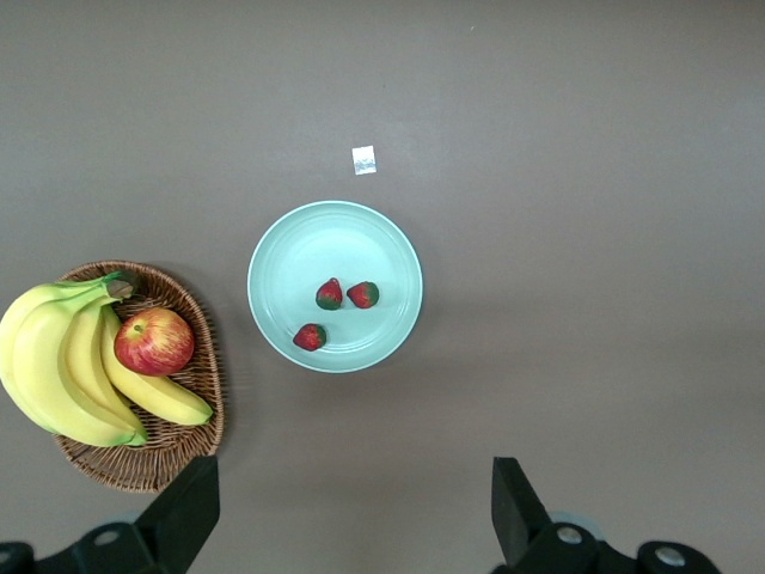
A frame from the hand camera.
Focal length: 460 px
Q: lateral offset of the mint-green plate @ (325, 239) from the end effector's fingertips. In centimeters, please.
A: 6.0 centimetres left
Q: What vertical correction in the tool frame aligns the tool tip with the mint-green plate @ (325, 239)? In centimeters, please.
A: 9.0 centimetres up
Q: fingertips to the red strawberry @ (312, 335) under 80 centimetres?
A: Yes
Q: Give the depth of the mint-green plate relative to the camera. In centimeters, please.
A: Around 53.5 centimetres
